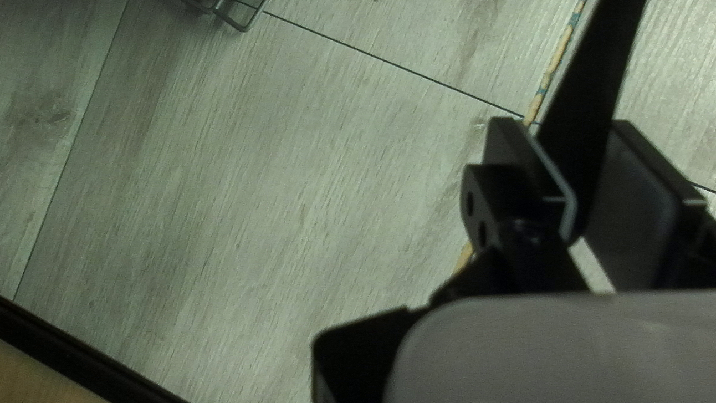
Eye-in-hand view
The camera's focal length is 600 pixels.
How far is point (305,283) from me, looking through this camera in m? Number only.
0.438
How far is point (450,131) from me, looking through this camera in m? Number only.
0.415
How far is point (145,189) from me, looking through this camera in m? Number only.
0.452
